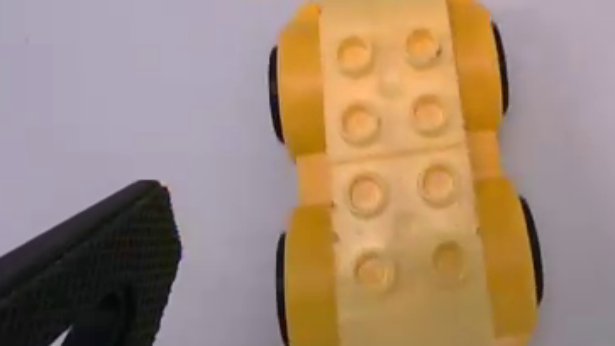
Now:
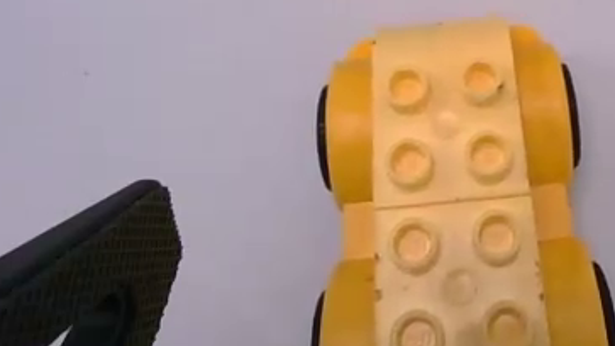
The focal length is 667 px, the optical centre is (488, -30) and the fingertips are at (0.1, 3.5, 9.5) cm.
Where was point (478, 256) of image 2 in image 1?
[422, 200]
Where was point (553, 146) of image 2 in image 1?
[485, 100]
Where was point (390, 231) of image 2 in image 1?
[344, 182]
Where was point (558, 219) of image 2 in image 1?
[489, 162]
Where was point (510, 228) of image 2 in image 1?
[450, 175]
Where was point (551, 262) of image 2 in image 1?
[484, 200]
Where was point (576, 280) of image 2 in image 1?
[507, 214]
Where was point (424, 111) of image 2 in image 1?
[370, 75]
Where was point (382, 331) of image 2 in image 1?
[341, 268]
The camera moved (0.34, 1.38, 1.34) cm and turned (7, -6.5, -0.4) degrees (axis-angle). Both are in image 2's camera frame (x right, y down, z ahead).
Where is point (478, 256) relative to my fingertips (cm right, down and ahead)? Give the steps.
Same point in image 1: (422, 200)
Lens distortion: small
Corrected for the turn = (422, 200) rotated by (-7, 6.5, 0.4) degrees = (495, 294)
Shift in y = 294 - 256 = 38 px
Pixels from centre = 294 - (-30) = 324 px
Depth = (focal length * move down - pixels from centre * move ahead) / shift = (667 * 1.38 - 324 * 1.34) / 38 = (920.46 - 434.16) / 38 = 486.3 / 38 = 12.8 cm
Right of the camera = (x - centre x) * depth / focal length = (478 - 488) * 12.8 / 667 = -0.2 cm
Down from the camera = (y - centre y) * depth / focal length = (256 - (-30)) * 12.8 / 667 = 5.5 cm
Offset = (right, down, depth) - fingertips = (-0.2, 5.5, 12.8) - (0.1, 3.5, 9.5) = (-0.3, 2.0, 3.3) cm
Between the fingers? no
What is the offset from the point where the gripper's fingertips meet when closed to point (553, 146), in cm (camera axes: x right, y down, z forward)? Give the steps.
Same point in image 1: (485, 100)
Lens distortion: small
Corrected for the turn = (485, 100) rotated by (-7, 6.5, 0.4) degrees = (561, 188)
Shift in y = 188 - 146 = 42 px
Pixels from centre = 188 - (-30) = 218 px
Depth = (focal length * move down - pixels from centre * move ahead) / shift = (667 * 1.38 - 218 * 1.34) / 42 = (920.46 - 292.12) / 42 = 628.34 / 42 = 15.0 cm
Right of the camera = (x - centre x) * depth / focal length = (553 - 488) * 15.0 / 667 = 1.5 cm
Down from the camera = (y - centre y) * depth / focal length = (146 - (-30)) * 15.0 / 667 = 4.0 cm
Offset = (right, down, depth) - fingertips = (1.5, 4.0, 15.0) - (0.1, 3.5, 9.5) = (1.4, 0.5, 5.5) cm
Between the fingers? no
